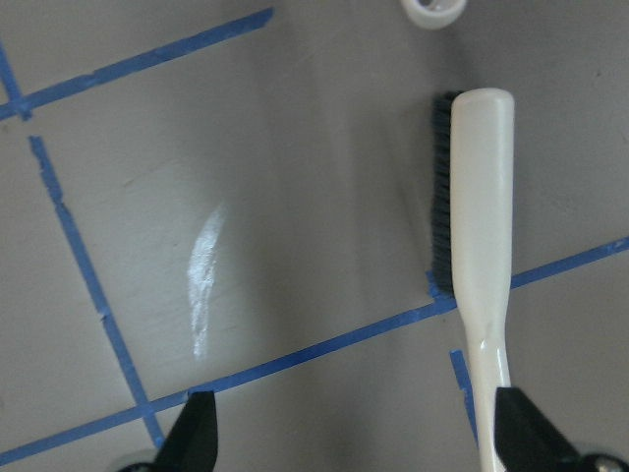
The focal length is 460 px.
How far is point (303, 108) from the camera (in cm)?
30.4
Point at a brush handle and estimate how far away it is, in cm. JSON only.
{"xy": [482, 133], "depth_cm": 26.7}
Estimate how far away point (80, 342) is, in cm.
32.6
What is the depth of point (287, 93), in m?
0.30
